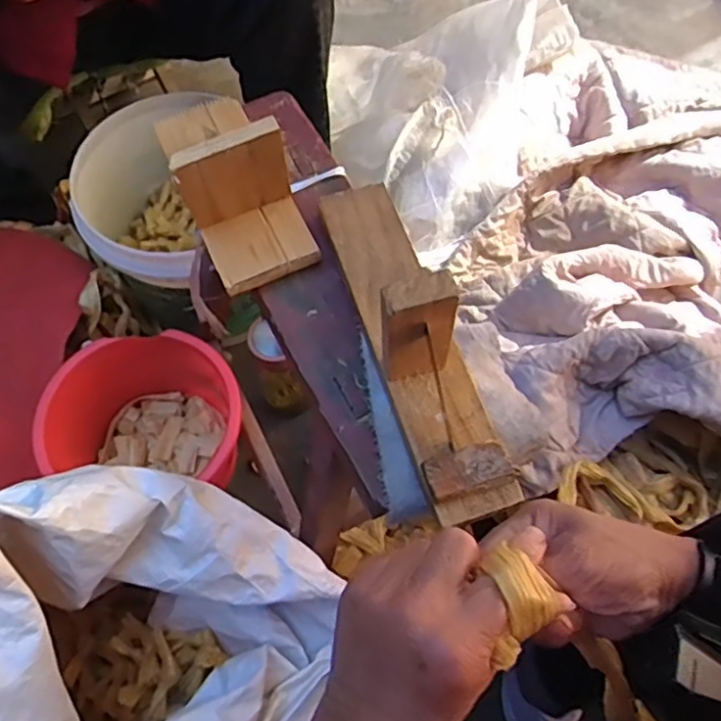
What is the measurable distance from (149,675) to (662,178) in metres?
0.964

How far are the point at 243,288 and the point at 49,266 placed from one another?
0.418 m

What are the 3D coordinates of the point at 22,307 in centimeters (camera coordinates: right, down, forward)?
(-39.8, -6.3, 73.3)

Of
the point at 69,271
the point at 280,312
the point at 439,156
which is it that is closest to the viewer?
the point at 280,312

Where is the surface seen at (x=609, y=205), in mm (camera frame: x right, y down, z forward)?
(360, -224, 901)

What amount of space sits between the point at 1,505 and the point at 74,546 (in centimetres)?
6.1

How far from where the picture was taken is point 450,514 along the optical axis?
404 millimetres

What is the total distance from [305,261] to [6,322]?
444 mm

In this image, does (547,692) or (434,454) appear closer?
(434,454)

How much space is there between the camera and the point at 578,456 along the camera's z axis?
716 mm

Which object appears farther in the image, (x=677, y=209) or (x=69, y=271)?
(x=677, y=209)

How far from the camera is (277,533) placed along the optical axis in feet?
1.878

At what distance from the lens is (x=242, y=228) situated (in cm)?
50.5

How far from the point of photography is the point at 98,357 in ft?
2.414

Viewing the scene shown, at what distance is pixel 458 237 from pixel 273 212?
0.467 meters

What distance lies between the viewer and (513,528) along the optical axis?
1.145 feet

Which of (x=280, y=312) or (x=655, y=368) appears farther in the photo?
(x=655, y=368)

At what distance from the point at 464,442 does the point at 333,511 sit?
0.187 m

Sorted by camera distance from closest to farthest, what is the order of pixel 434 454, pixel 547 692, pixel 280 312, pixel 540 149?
pixel 434 454, pixel 280 312, pixel 547 692, pixel 540 149

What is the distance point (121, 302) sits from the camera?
32.31 inches

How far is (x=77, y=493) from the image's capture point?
46.6 centimetres

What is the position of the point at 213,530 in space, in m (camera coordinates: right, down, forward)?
(-0.125, 0.145, 0.531)

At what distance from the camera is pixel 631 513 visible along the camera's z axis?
702 millimetres
